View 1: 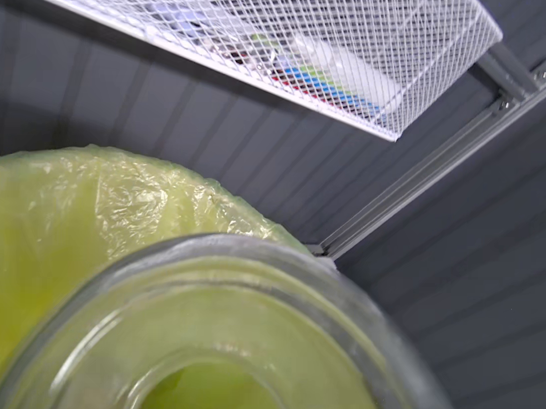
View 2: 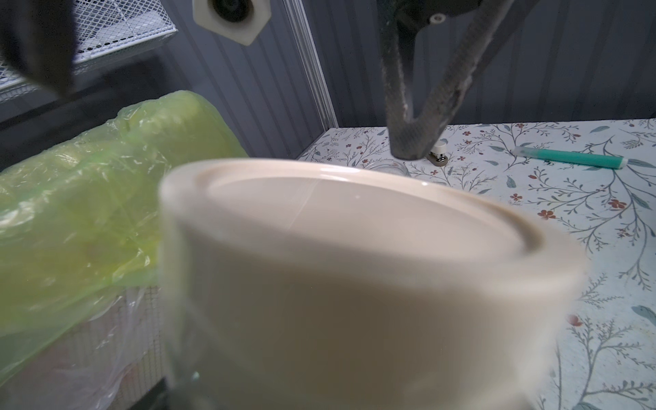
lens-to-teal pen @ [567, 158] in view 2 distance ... 14.8 inches
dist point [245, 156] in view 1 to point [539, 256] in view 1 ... 19.2 inches
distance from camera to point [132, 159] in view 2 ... 5.1 inches
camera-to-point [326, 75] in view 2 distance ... 28.3 inches
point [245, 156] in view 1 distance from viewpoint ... 19.0 inches
